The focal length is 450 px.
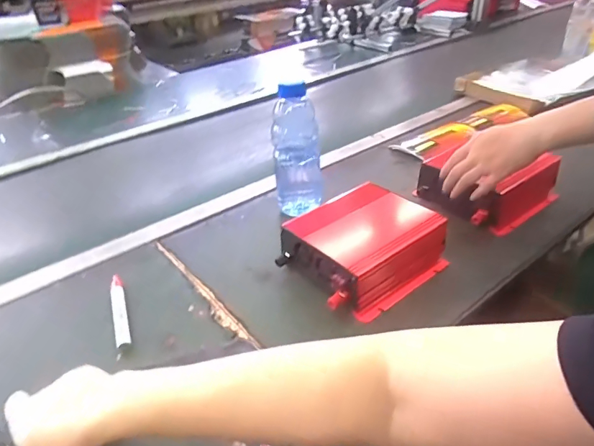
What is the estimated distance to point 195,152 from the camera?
0.988 metres

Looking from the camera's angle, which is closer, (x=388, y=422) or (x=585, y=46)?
(x=388, y=422)

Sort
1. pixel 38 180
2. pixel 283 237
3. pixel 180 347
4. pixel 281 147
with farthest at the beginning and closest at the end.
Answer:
pixel 38 180
pixel 281 147
pixel 283 237
pixel 180 347

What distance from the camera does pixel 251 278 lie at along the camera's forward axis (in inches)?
23.16

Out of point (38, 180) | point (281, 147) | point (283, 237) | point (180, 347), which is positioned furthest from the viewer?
point (38, 180)

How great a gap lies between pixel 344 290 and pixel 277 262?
0.112 metres

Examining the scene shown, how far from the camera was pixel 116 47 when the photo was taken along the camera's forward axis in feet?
4.221

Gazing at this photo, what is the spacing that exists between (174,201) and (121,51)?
0.614m

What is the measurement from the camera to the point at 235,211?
0.733 meters

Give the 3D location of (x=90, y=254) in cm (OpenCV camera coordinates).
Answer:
(-30.1, 4.6, 65.0)

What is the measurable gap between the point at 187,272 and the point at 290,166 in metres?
0.216

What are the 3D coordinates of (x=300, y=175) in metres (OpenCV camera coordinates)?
(0.006, -0.073, 0.690)

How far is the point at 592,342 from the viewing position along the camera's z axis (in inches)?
8.88

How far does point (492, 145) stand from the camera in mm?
563

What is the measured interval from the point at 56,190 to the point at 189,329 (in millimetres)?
587

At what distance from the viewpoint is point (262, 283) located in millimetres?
583

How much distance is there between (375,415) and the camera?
30.1cm

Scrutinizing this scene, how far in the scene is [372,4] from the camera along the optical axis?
1.675 m

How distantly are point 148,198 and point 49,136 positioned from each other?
1.012ft

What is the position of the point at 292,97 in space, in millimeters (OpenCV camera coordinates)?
(-7, -175, 623)

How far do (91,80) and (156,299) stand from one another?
2.929ft

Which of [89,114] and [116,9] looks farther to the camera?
[116,9]

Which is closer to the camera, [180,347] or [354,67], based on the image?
[180,347]
